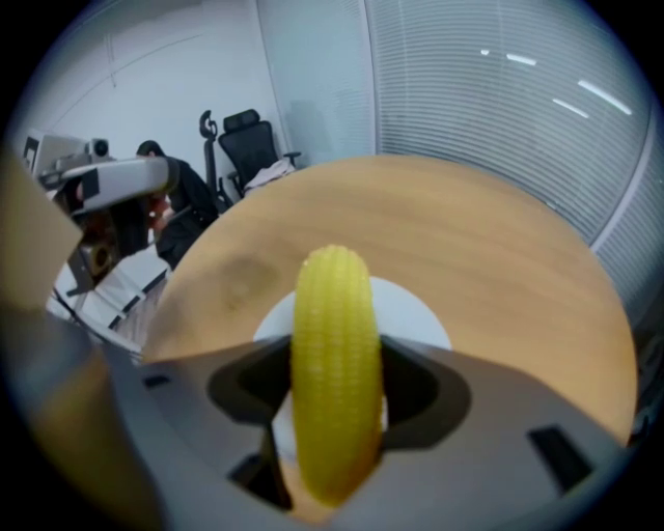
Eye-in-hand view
**Distance, the cob at [332, 300] to pixel [241, 164]? In m, please. Reply in plain English.**
The segment joining the cob at [332, 300] and pixel [241, 164] has a length of 1.628 m.

**Now find how far pixel [311, 163] is from pixel [458, 212]. In m, please. Reply in plain English.**
The 3D distance between pixel [458, 212] and pixel [311, 163] comes to 1.359 m.

**Compare the depth of pixel [311, 163] and the cob at [332, 300]; which is closer to the camera? Reply in plain English.**
Out of pixel [311, 163] and the cob at [332, 300], closest to the camera is the cob at [332, 300].

**Would you say pixel [381, 299] lies more than 0.3 m from where the camera is? Yes or no?**
No.

**What's the distance from my viewpoint to pixel [399, 289]? In m, please. Reply in plain English.**
Pixel [399, 289] has a depth from the camera of 0.130 m.

**Estimate the distance from the camera to pixel [241, 164]. In m, please. Reply in plain English.**
The camera is separated from pixel [241, 164] by 1.151 m.

